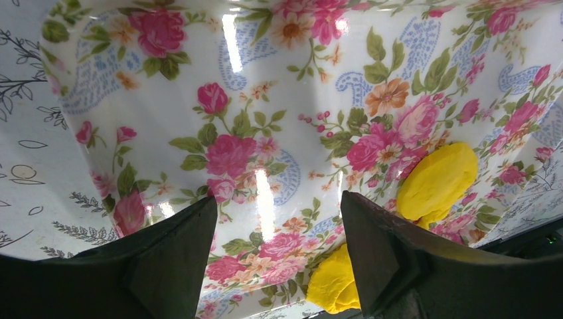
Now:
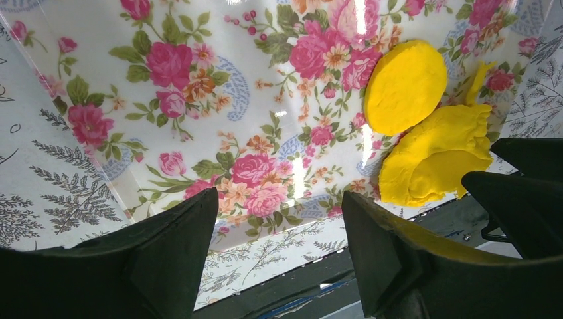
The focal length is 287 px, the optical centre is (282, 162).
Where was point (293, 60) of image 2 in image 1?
[350, 155]
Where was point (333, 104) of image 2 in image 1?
[372, 192]
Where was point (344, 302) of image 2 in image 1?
out of view
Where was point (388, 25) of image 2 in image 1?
[441, 129]
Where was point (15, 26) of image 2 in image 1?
[82, 129]
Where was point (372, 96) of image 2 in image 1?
[410, 189]
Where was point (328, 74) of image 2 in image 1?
[377, 167]
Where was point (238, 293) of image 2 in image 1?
out of view
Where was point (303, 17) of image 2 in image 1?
[371, 119]
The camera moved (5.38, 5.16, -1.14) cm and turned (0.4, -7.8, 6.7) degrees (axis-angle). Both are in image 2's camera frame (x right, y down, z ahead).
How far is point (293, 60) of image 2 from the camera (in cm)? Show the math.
Same point in image 1: (350, 155)
Lens distortion: small
With the camera's turn undone = (350, 155) rotated by (-0.4, 7.8, -6.7) degrees = (392, 146)
Parallax in x = 392 - 293 = 99 px
Pixels from centre = 392 - 282 = 110 px
Depth = (focal length * move right - pixels from centre * move ahead) / parallax = (287 * 5.38 - 110 * (-1.14)) / 99 = (1544.06 - (-125.4)) / 99 = 1669.46 / 99 = 16.9 cm
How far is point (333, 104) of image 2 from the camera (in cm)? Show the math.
Same point in image 1: (372, 192)
Lens distortion: small
With the camera's turn undone = (372, 192) rotated by (-0.4, 7.8, -6.7) degrees = (420, 182)
Parallax in x = 420 - 333 = 87 px
Pixels from centre = 420 - 282 = 138 px
Depth = (focal length * move right - pixels from centre * move ahead) / parallax = (287 * 5.38 - 138 * (-1.14)) / 87 = (1544.06 - (-157.32)) / 87 = 1701.38 / 87 = 19.6 cm
